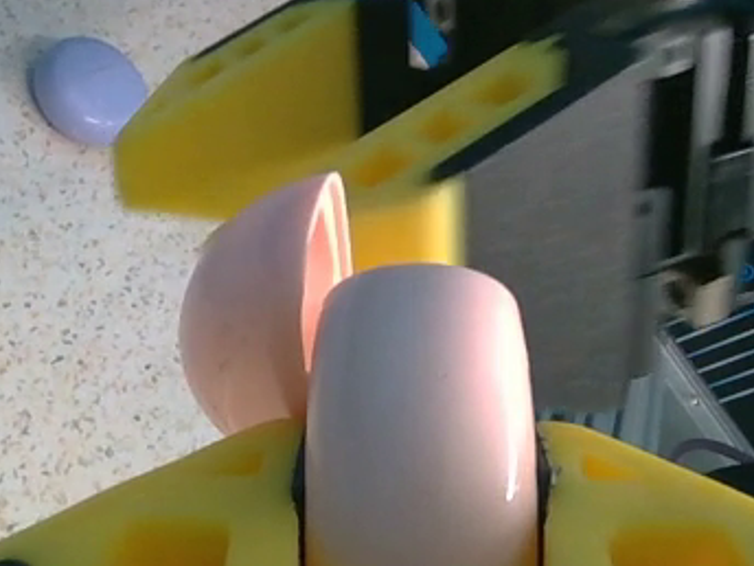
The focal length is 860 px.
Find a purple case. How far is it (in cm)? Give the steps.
Location: (88, 86)
Opposite edges: (52, 126), (112, 44)
Span in the image = √((112 − 52)² + (126 − 44)²) = 102 px
True span ≈ 4.5 cm
Distance = focal length × true span ÷ span in the image = 860 × 4.5 ÷ 102 = 37.9 cm
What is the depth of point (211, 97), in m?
0.176
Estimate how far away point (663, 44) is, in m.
0.131
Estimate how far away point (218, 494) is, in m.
0.072
